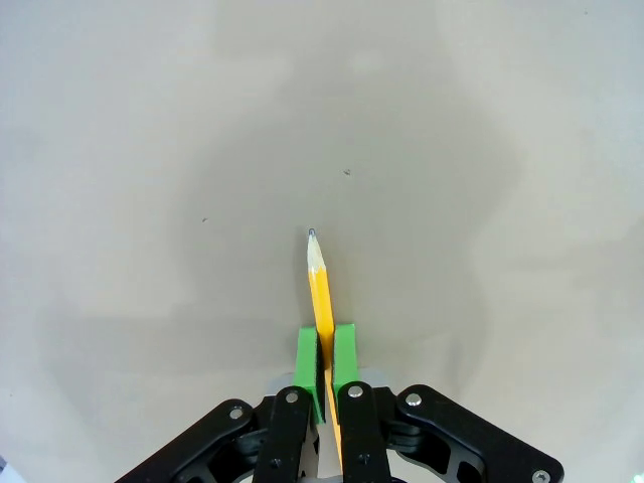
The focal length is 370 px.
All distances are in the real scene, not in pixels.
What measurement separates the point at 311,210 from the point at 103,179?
87mm

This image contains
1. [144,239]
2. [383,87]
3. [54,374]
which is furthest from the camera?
[54,374]

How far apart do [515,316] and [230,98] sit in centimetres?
15.5

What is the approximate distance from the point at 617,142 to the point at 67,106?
237 mm

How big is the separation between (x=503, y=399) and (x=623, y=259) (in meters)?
0.10

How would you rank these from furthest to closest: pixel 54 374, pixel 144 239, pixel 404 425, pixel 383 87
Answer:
pixel 54 374 → pixel 144 239 → pixel 383 87 → pixel 404 425

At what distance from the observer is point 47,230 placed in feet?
0.45

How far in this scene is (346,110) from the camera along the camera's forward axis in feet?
0.40

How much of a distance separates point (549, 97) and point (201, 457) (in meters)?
0.17

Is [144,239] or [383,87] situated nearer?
[383,87]

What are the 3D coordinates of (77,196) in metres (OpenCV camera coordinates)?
(-0.106, -0.023, 0.131)

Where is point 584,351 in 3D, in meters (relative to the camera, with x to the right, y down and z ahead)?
(0.150, 0.059, 0.168)

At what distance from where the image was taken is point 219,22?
107mm

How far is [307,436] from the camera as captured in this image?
92 millimetres

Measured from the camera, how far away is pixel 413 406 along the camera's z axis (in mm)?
97

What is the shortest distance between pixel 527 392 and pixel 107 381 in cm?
24.2

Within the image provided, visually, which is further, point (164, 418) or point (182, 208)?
point (164, 418)

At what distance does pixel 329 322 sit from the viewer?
14.8 centimetres

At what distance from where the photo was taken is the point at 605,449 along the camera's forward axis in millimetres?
222

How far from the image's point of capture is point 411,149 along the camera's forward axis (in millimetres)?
126

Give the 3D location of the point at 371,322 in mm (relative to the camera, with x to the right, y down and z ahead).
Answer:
(21, 32, 155)

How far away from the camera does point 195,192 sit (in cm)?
13.2

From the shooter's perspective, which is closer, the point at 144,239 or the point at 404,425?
the point at 404,425
